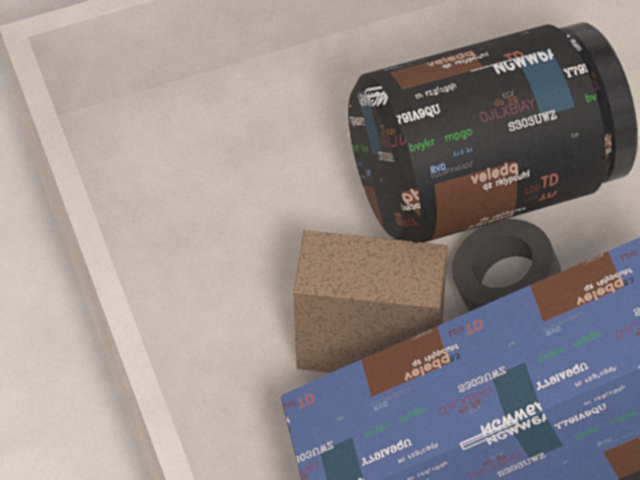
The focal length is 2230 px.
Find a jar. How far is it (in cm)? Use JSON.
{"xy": [492, 130], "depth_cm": 106.2}
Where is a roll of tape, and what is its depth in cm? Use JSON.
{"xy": [497, 249], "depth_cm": 115.4}
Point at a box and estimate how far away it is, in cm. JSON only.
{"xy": [363, 296], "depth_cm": 107.0}
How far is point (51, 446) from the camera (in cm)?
111.4
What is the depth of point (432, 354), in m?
1.026
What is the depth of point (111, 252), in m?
1.175
